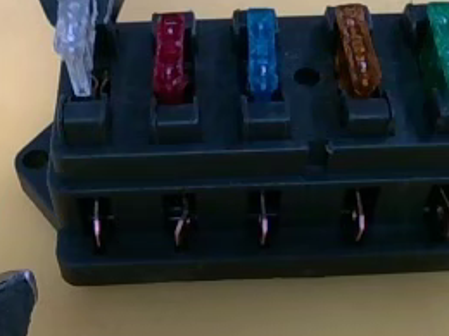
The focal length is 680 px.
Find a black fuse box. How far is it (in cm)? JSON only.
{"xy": [311, 180], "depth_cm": 11.8}
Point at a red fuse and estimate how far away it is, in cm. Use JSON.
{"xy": [170, 64], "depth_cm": 11.7}
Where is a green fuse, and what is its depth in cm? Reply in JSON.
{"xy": [446, 56], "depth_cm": 11.6}
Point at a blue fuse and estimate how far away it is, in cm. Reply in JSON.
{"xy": [261, 21], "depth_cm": 12.2}
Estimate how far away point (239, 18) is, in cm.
12.5
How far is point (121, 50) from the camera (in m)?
0.129
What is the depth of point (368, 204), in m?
0.123
